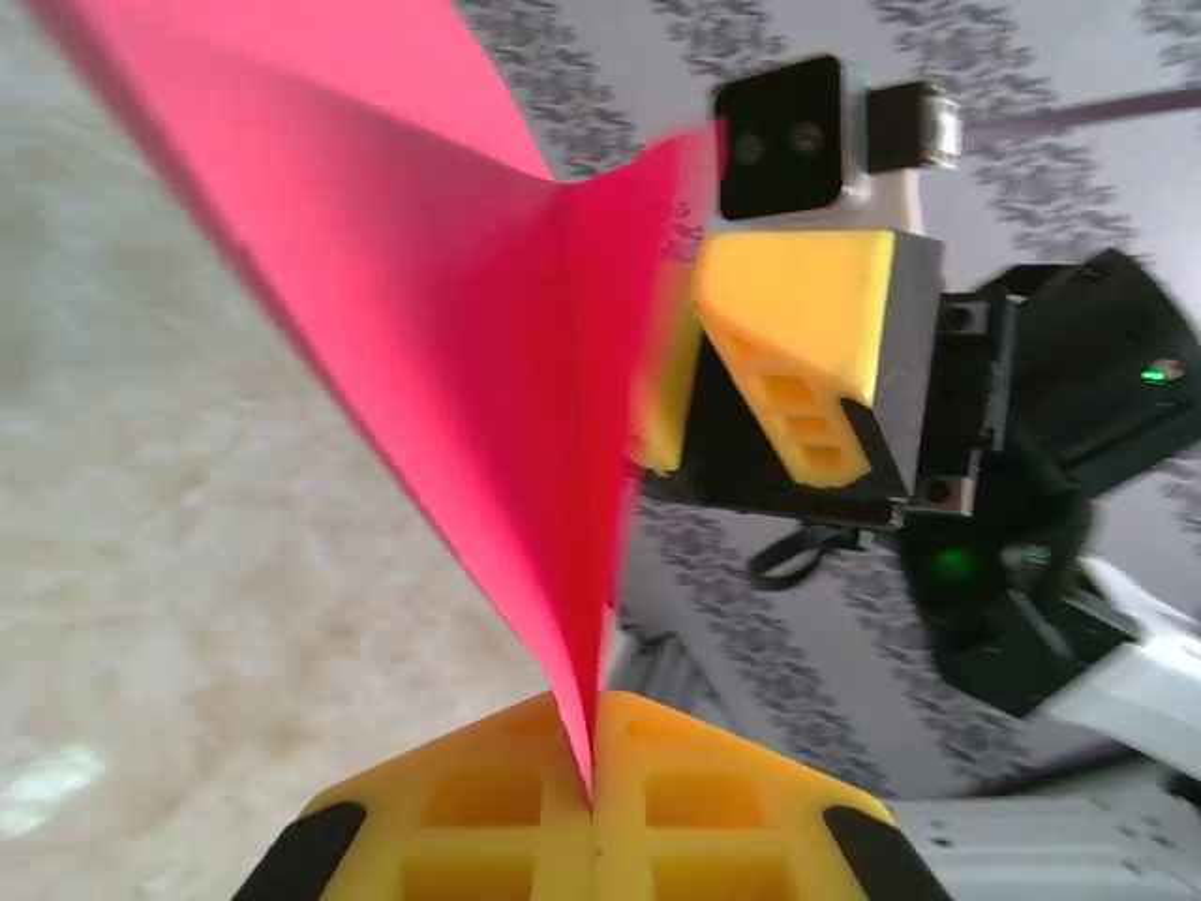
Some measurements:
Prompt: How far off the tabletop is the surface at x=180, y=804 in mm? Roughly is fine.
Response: 0

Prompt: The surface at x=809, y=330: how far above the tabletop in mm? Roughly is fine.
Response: 312

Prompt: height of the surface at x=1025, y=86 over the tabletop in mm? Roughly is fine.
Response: 492

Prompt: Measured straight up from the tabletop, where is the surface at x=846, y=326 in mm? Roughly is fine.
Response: 318

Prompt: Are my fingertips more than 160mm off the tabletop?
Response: Yes

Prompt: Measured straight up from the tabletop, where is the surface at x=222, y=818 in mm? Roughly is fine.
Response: 0

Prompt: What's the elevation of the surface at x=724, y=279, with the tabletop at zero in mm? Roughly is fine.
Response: 306

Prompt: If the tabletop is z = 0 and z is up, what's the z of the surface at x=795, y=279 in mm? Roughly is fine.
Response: 315

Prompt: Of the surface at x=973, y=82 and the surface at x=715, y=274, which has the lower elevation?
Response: surface at x=715, y=274

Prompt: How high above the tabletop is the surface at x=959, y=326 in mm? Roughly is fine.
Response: 336

